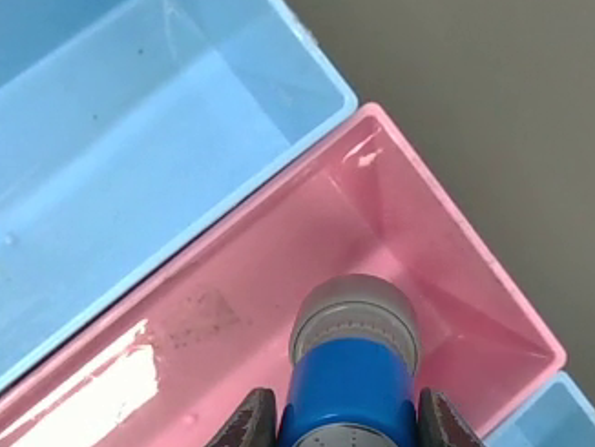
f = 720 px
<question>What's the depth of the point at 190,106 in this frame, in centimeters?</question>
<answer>The depth is 21.8 cm.</answer>
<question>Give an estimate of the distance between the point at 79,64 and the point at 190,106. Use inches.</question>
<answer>Best guess: 1.3 in.</answer>
